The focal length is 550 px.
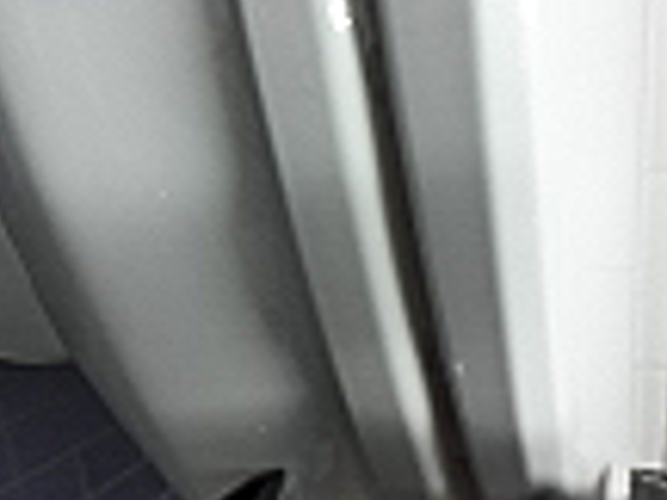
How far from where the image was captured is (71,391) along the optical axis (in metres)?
0.51

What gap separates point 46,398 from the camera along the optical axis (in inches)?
19.28

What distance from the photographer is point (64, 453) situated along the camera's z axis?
0.50 m

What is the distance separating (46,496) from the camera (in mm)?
485

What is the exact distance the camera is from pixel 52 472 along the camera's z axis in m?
0.49

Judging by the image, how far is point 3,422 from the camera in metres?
0.46

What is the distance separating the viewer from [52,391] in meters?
0.49
